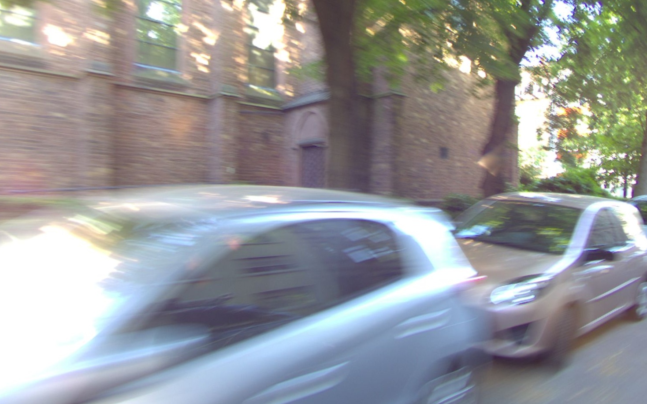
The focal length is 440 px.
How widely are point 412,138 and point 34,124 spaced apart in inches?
572

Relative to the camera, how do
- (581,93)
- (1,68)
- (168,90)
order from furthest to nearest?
(168,90)
(581,93)
(1,68)

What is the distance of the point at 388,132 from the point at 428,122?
3.99 metres

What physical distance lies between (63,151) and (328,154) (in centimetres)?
1132

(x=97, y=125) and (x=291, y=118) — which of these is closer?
(x=97, y=125)

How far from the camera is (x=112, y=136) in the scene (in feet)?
53.4

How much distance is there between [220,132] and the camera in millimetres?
17719

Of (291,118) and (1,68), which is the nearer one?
(1,68)

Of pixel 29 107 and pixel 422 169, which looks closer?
pixel 29 107

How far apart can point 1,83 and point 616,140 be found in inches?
1223

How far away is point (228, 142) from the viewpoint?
1793 cm

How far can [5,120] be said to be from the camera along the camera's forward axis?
1424 centimetres

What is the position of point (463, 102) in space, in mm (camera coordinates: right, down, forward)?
(7121, -4867, 22013)

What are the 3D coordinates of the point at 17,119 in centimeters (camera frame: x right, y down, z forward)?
(-1003, -261, 1444)

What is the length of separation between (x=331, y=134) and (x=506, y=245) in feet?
15.9

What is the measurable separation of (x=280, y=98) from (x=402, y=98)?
6.39 metres

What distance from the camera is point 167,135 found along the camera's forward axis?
17.6m

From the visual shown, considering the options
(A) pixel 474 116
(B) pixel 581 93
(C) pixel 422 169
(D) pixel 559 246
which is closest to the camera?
(D) pixel 559 246

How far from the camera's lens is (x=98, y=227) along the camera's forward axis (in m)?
1.81

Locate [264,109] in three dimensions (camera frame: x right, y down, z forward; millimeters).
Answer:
(-2731, -4171, 20350)

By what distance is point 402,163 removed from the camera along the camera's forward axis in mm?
19075

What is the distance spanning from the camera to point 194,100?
59.6 feet

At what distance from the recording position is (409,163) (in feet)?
64.2
